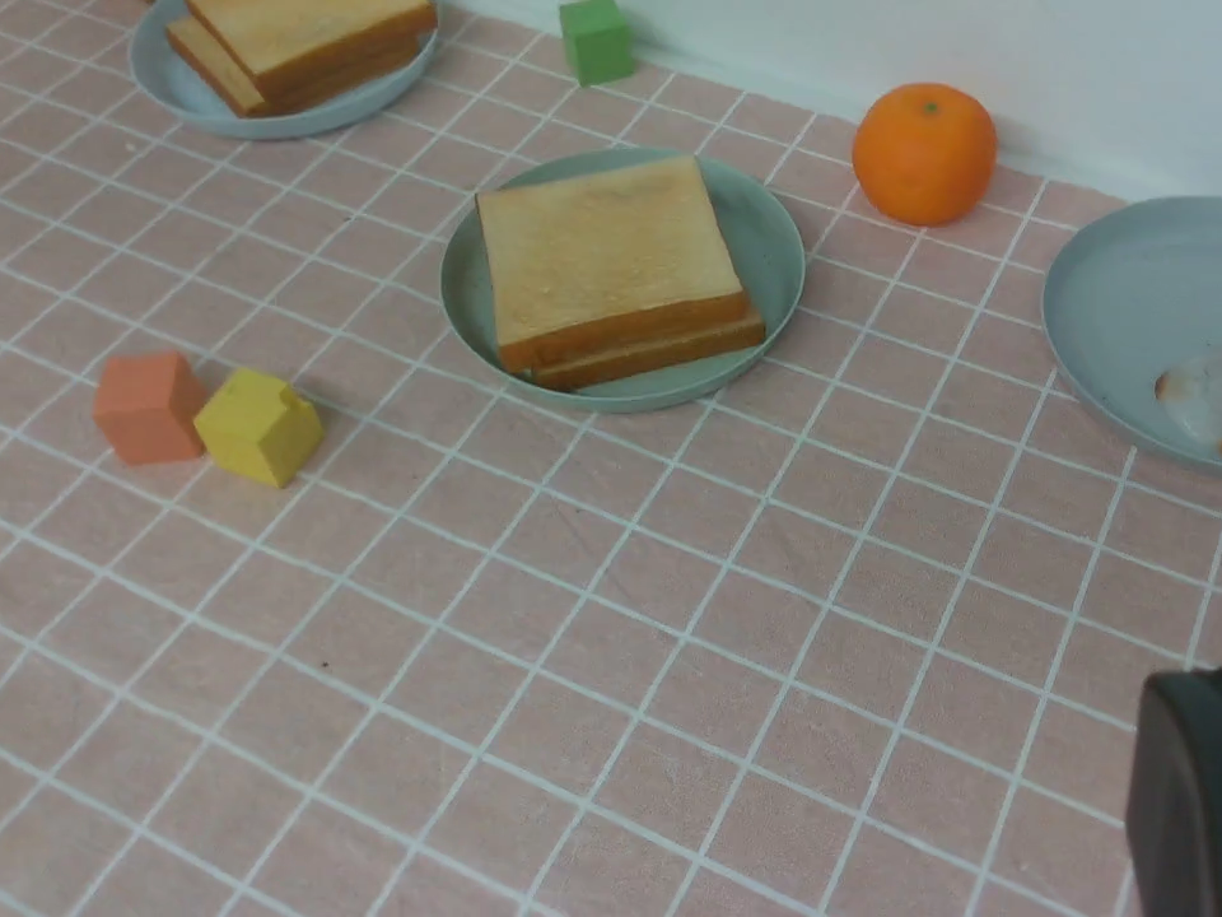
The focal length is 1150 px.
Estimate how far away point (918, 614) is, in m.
0.49
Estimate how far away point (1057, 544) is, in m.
0.52
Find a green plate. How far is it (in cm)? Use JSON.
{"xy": [752, 218], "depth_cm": 64.2}
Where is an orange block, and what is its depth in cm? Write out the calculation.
Position in the image: (153, 396)
Edges: (145, 355), (154, 463)
Size in the image = sqrt((154 - 145)^2 + (463 - 355)^2) = 108 px
Physical size: about 5.0 cm
Depth = focal length * physical size / size in the image = 1150 * 5.0 / 108 = 53.2 cm
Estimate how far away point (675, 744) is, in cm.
45.9
